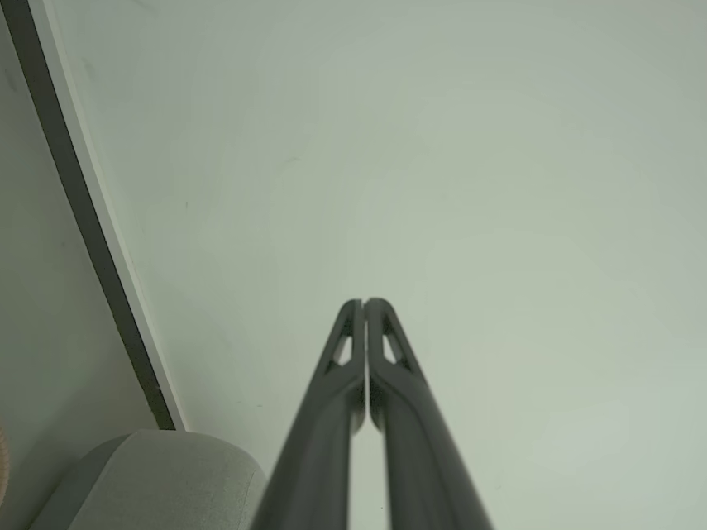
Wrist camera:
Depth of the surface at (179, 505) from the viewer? About 56.6 cm.
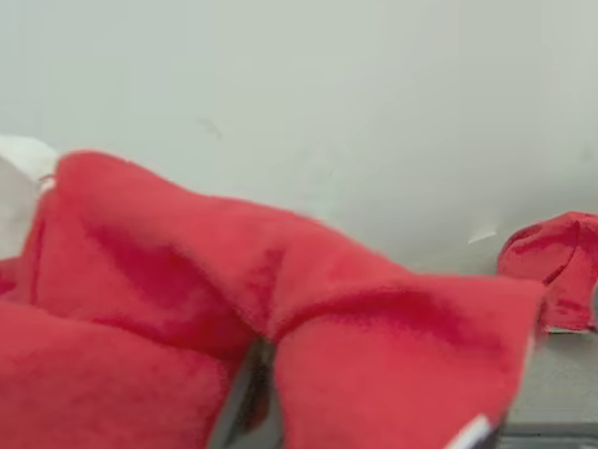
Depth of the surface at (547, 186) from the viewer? About 122.9 cm.
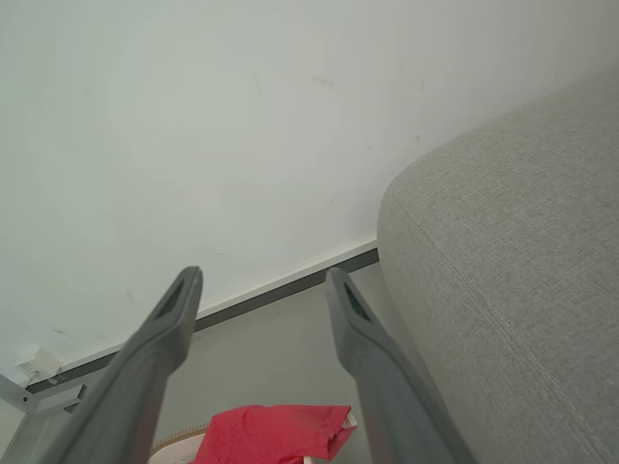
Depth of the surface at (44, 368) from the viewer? About 79.1 cm.
